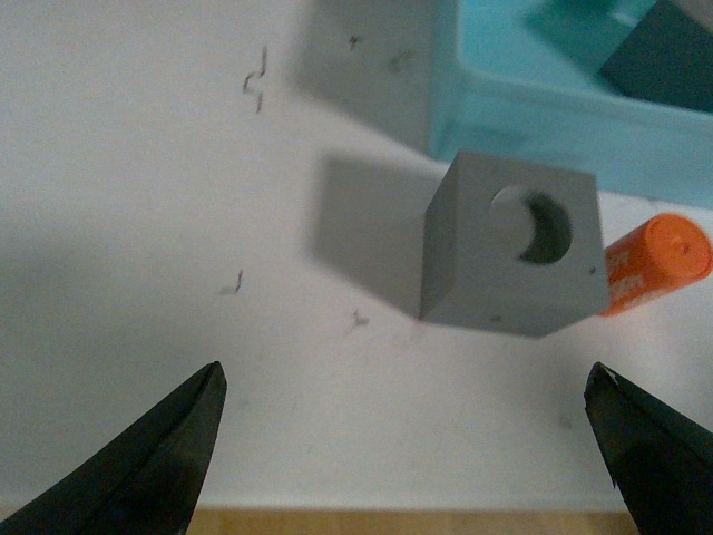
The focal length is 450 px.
Suppose a gust pushed the recessed cube at x=513, y=244 rightward in the camera's view. Would that bring it nearer to the cylinder at x=654, y=263 side to side?
Answer: yes
If a cursor moved straight across the picture from right to left, would it pass the recessed cube at x=513, y=244 before the cylinder at x=654, y=263?
Answer: no
